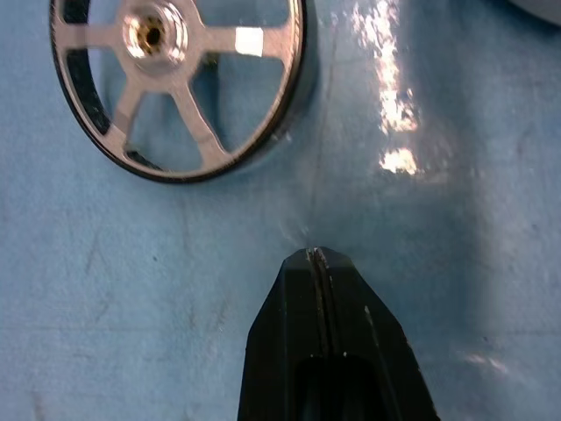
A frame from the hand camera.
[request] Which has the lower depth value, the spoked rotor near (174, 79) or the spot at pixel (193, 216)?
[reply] spoked rotor near (174, 79)
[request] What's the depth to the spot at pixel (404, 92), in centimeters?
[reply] 10.4
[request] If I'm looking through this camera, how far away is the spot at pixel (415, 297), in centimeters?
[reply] 10.2
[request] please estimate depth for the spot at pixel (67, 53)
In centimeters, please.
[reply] 11.0
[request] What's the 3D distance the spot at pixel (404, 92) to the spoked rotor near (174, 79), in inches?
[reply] 2.7
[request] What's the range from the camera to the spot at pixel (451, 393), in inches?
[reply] 3.9
